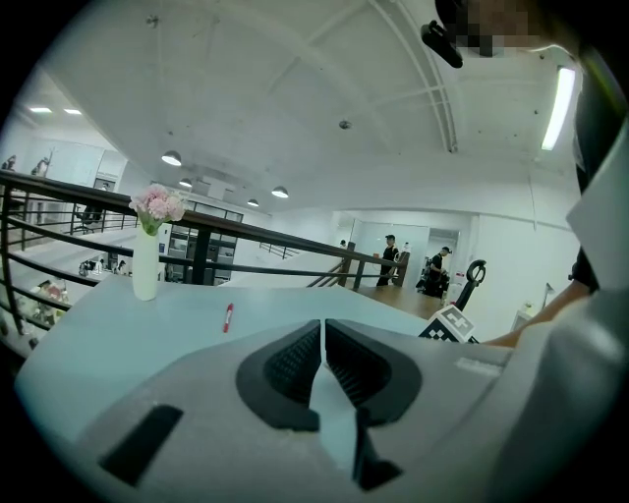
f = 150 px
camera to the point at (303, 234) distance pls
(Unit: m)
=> The depth of the point at (303, 234) is 5.782 m.
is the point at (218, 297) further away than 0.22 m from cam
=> yes
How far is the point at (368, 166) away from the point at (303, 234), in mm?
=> The direct distance between the point at (368, 166) and the point at (303, 234) works out to 3331 mm.
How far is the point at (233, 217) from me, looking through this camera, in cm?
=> From the lens, the point at (233, 217) is about 678.5 cm away.
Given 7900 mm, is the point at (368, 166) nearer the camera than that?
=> yes
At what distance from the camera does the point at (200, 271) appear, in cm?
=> The point at (200, 271) sits 62.7 cm from the camera.
